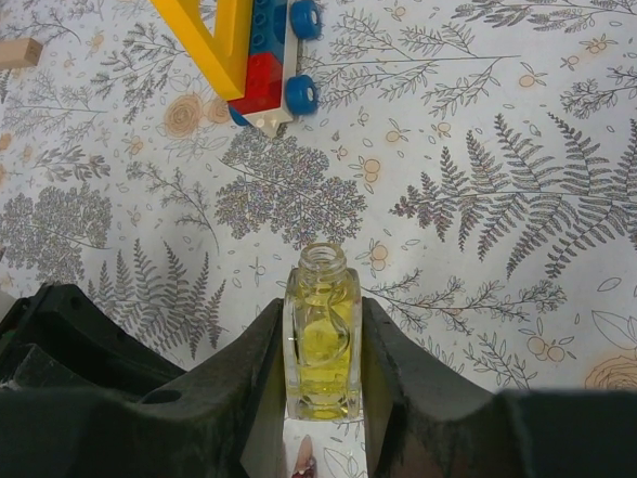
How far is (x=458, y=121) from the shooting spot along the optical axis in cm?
29.9

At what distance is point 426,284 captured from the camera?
28.2 cm

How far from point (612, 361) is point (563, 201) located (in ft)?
0.294

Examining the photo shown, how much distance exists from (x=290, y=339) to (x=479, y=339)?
7.02 inches

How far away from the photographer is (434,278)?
0.923ft

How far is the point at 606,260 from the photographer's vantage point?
9.72 inches

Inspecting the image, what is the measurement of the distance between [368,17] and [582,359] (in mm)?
269

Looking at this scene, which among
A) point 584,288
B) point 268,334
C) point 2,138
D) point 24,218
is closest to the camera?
point 268,334

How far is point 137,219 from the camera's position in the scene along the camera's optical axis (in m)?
0.390

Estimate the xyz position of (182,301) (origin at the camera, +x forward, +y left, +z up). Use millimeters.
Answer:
(351, 102, -47)

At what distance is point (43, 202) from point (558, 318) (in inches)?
17.36

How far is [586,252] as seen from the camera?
252 mm

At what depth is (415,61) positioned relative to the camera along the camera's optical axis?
0.322 metres

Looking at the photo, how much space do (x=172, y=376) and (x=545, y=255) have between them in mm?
222

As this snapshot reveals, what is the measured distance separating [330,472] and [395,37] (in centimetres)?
29.2

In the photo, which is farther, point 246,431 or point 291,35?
point 291,35

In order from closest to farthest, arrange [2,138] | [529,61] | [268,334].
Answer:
1. [268,334]
2. [529,61]
3. [2,138]

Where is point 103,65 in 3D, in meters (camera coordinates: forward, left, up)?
(0.456, 0.207, 0.167)

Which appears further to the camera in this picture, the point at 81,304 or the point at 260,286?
the point at 260,286

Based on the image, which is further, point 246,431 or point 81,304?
point 81,304

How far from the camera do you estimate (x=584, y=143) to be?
10.46 inches

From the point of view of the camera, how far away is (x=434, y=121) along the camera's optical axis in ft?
1.002

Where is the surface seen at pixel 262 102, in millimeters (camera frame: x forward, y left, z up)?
(316, 37, 91)
